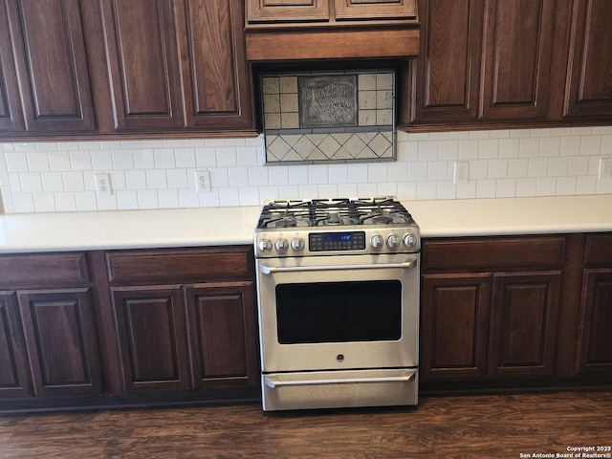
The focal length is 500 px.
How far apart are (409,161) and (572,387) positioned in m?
1.40

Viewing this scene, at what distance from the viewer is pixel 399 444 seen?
214cm

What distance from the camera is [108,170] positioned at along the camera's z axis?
2705 millimetres

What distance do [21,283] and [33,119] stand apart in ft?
2.53

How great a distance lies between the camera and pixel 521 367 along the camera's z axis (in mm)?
2387

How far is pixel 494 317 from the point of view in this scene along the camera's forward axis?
7.57ft

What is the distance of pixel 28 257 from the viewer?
7.16 feet

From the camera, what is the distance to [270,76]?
8.55ft

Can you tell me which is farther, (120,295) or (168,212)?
(168,212)

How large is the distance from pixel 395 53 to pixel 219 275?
1260mm

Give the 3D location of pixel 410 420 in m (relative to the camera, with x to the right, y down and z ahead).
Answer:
(0.48, 0.87, 2.29)

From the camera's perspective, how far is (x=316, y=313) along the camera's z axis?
223cm

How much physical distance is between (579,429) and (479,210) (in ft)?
3.52

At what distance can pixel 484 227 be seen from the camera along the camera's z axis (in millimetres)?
2217

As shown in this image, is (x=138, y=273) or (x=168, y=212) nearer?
(x=138, y=273)

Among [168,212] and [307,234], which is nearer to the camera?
[307,234]

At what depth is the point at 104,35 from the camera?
7.43 ft

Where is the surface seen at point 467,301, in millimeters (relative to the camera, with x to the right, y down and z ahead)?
(735, 329, 2285)

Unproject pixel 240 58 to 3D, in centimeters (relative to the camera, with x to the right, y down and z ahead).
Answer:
(-30, -78, 229)

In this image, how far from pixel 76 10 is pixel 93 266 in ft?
3.75

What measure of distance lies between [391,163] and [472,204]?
482 mm
